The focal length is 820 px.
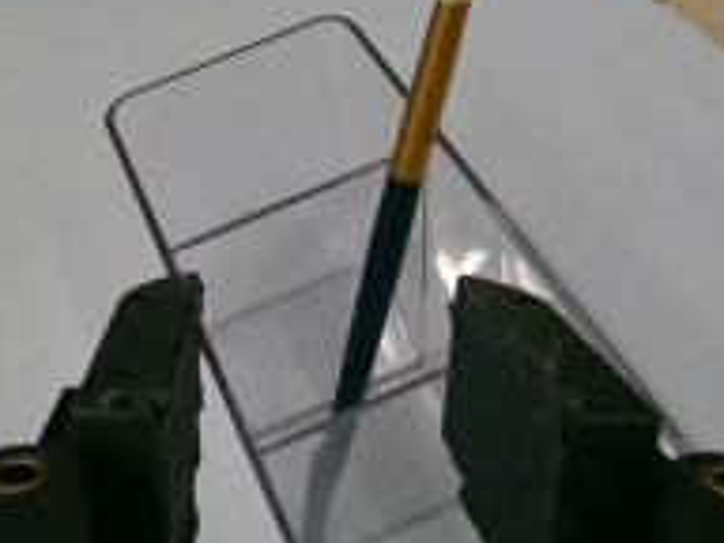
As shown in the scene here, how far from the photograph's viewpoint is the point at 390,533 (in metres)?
0.22

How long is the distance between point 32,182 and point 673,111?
0.24 metres

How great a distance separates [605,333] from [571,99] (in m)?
0.10

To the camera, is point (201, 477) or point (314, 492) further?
point (201, 477)

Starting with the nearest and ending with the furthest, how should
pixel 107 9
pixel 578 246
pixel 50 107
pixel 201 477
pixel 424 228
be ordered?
1. pixel 424 228
2. pixel 201 477
3. pixel 578 246
4. pixel 50 107
5. pixel 107 9

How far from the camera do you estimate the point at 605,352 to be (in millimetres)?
257

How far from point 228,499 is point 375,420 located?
0.09 m

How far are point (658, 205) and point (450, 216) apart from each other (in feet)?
0.44

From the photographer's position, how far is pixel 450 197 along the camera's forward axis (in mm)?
175

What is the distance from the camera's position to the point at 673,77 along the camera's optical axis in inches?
12.70

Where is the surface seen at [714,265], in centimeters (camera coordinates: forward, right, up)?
(27.5, 10.9, 0.2)

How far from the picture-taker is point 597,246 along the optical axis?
281mm

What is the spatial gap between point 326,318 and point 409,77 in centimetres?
11.6

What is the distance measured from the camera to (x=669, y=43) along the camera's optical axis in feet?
1.09

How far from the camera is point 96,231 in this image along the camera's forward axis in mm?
293

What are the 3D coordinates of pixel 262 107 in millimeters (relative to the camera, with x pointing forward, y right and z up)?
(198, -25, 40)

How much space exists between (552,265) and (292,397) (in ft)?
0.32

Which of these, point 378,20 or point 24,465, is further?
point 378,20

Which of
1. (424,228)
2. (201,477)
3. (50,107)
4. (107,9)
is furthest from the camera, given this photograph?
(107,9)

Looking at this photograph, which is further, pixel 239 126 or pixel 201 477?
pixel 201 477

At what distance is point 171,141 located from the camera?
18.9cm

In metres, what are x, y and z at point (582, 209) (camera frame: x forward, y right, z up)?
(0.290, 0.073, 0.021)

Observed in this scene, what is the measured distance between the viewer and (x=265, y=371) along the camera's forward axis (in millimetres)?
254
